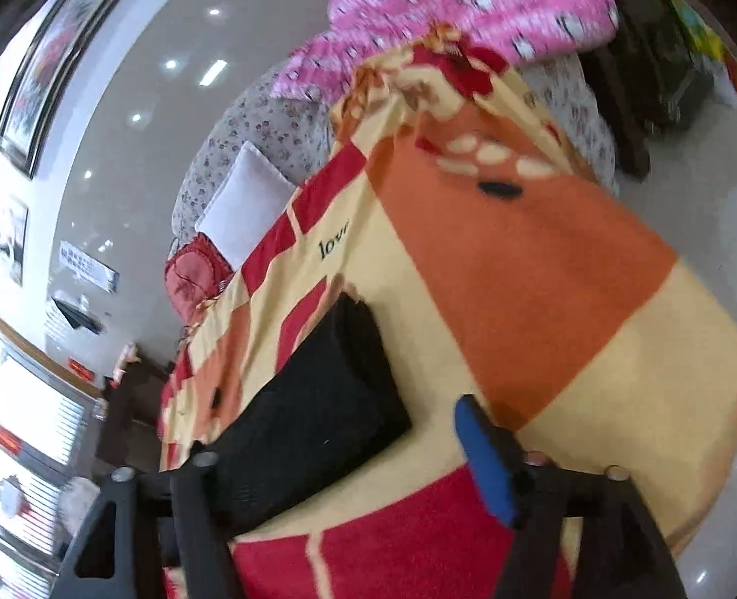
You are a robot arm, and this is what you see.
How far does the camera sit from the point at (196, 388) in centimeters? Round it. Number only.
49

Q: distance between the point at (433, 401) and the point at (112, 203) in centimeters? Round it. Number only.
181

quick q: the point at (366, 395) farther from cam than the point at (323, 225)?
nope

Need the closer of the point at (433, 401) and the point at (112, 203) to the camera.
point at (433, 401)

which one closer to camera, the point at (489, 355) or the point at (526, 202)?
point at (489, 355)

